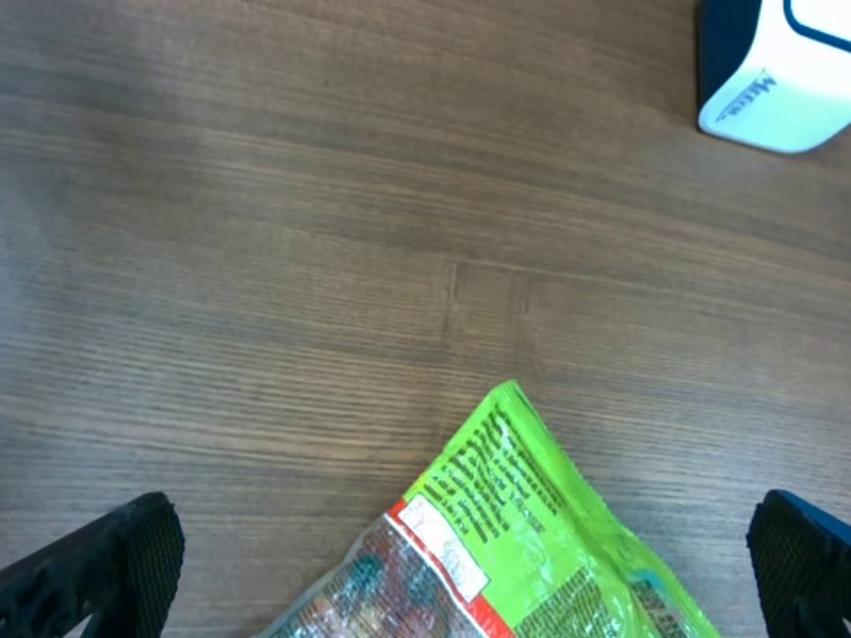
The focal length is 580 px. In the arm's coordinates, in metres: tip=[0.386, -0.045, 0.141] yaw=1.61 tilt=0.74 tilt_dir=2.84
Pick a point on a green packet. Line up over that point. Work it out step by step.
Green packet: pixel (500, 555)
Where the gripper would land: (356, 484)
Error right in the image ≈ 0.054 m
Error up in the image ≈ -0.026 m
Image right, in the arm's axes = (cos(yaw), sin(yaw)) = (cos(1.61), sin(1.61)) = (-0.039, 0.999)
Image up, in the arm's axes = (-sin(yaw), cos(yaw)) = (-0.999, -0.039)
Move = error right × image right + error up × image up = 0.054 × (-0.039, 0.999) + (-0.026) × (-0.999, -0.039) = (0.024, 0.055) m
Goal = tip + move = (0.386, -0.045) + (0.024, 0.055) = (0.410, 0.010) m
Distance to move = √(0.024² + 0.055²) = 0.060 m
Lined up before moving (within 0.02 m)? 0.060 ≥ 0.02, so no
